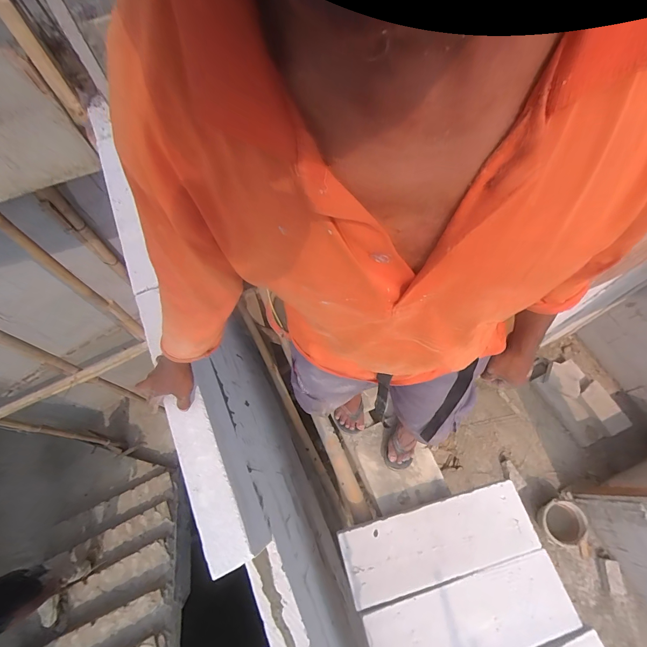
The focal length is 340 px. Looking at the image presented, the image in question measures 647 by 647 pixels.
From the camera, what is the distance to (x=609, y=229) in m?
0.212

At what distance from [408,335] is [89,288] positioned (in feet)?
7.512

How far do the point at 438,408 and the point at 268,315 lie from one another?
0.770m

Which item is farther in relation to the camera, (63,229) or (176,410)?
(63,229)

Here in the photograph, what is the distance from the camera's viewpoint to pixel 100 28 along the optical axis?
1.021 meters

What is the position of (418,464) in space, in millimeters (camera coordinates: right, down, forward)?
(329, 491, 1160)

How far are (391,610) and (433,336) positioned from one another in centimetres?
100.6

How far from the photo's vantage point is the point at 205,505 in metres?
0.594

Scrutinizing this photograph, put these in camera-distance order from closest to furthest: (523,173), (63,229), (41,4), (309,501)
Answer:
1. (523,173)
2. (41,4)
3. (309,501)
4. (63,229)

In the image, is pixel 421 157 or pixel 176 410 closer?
pixel 421 157

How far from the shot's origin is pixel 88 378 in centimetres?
240.2

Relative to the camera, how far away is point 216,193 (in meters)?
0.229

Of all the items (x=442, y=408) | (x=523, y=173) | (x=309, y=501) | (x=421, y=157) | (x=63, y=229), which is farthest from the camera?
(x=63, y=229)

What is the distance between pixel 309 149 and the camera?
0.171 metres

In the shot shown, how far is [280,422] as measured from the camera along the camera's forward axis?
5.247 ft

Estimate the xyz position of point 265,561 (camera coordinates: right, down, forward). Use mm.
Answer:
(-125, 513, 713)

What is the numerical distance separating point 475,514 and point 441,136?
116.1cm

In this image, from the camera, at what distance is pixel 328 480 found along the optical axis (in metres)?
1.613

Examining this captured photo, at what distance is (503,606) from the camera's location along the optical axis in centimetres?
92.9

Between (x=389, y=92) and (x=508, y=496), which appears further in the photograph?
(x=508, y=496)

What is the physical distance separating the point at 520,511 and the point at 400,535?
39.1cm

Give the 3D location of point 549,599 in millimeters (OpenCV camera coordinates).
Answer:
(635, 775, 932)

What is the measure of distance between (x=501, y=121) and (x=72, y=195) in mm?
2579
